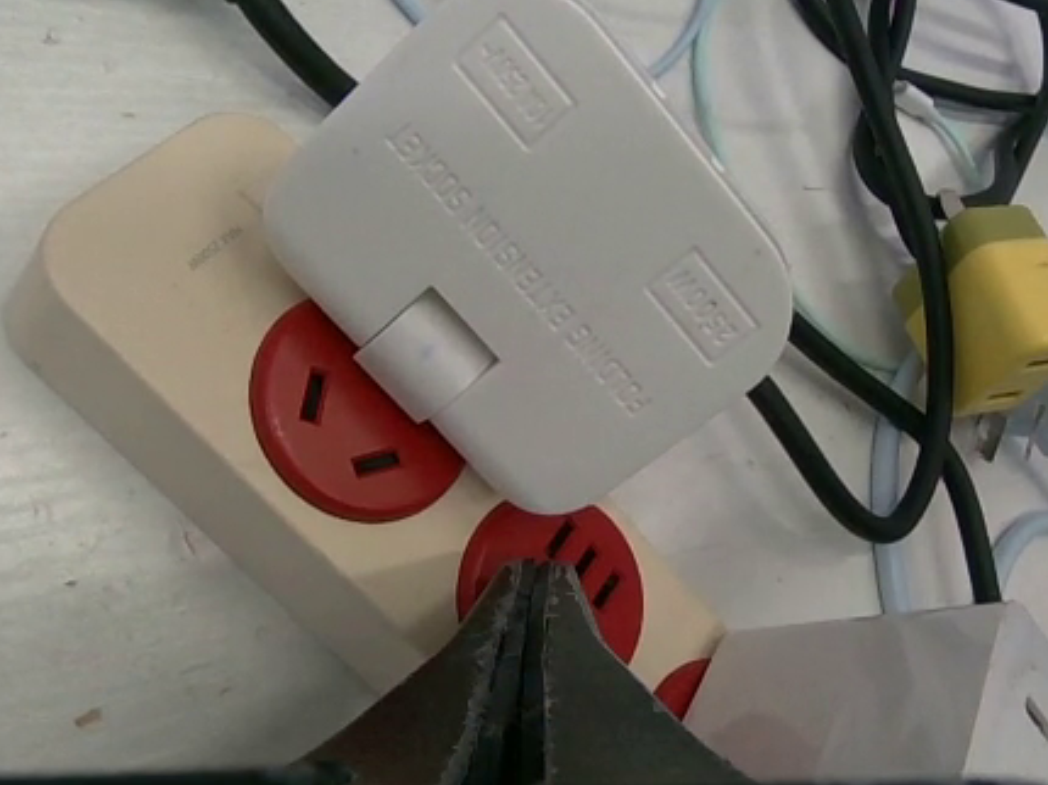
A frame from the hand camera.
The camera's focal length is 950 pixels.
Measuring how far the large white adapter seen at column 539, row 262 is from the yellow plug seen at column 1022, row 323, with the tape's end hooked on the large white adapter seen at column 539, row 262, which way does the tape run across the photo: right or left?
Right

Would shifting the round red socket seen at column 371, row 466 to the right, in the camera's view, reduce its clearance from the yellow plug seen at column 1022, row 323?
Yes

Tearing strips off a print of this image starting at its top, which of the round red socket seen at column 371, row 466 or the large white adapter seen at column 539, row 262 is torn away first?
The large white adapter

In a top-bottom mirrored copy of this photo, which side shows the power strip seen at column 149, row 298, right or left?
Left

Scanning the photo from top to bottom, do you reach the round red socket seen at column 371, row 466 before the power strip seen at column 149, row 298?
No

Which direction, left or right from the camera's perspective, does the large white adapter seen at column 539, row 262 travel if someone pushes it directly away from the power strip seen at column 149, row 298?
Right

